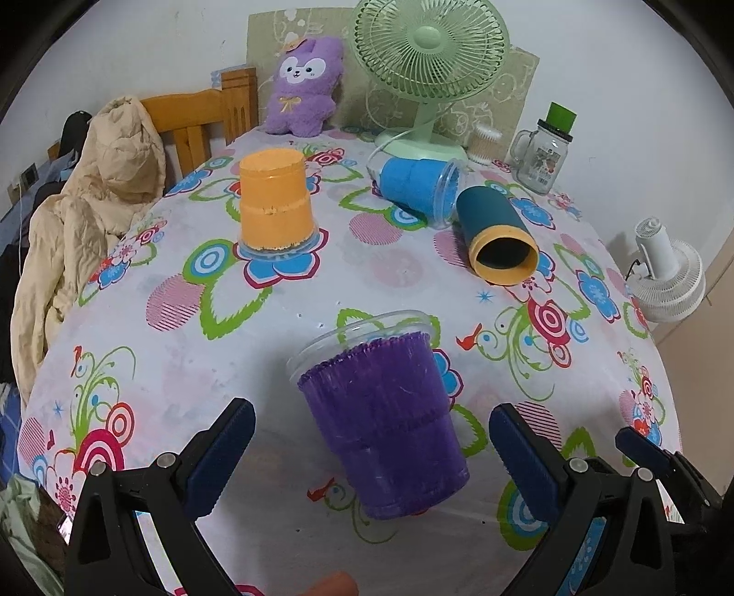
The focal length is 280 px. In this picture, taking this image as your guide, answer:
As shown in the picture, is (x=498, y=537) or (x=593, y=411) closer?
(x=498, y=537)

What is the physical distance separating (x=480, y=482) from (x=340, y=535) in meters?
0.088

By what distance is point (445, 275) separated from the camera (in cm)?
24.2

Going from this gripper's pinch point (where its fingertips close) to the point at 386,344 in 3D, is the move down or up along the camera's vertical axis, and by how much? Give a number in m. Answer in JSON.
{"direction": "up", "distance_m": 0.025}

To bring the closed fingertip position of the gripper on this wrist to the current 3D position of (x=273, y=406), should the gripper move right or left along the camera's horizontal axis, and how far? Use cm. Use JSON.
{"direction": "left", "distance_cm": 5.8}

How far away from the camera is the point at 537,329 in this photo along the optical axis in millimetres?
220

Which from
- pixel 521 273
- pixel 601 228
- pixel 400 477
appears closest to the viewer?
pixel 400 477

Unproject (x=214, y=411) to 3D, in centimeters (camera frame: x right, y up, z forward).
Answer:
(-9.5, -5.6, 14.7)

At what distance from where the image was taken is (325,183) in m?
0.321

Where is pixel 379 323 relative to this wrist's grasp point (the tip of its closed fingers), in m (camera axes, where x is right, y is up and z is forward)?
(0.007, 0.032, 0.072)

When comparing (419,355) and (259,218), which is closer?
(419,355)

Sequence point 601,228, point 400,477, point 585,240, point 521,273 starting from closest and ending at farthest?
point 400,477 → point 521,273 → point 585,240 → point 601,228

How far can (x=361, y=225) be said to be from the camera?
270 millimetres

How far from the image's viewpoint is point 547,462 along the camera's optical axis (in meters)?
0.067

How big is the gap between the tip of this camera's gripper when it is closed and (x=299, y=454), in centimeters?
5.8

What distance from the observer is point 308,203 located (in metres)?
0.218

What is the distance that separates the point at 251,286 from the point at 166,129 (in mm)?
644

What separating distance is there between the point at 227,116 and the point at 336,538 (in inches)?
27.51

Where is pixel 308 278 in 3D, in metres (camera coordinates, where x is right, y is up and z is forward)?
(-0.049, 0.033, 0.220)

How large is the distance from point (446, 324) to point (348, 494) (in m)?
0.138

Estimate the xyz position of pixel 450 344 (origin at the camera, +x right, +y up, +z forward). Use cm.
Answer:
(5.8, -1.8, 19.9)

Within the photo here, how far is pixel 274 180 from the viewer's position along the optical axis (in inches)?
7.06

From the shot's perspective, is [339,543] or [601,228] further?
[601,228]

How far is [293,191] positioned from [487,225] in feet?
0.531

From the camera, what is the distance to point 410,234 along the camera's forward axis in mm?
271

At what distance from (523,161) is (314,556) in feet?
1.990

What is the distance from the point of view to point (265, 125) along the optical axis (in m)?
0.431
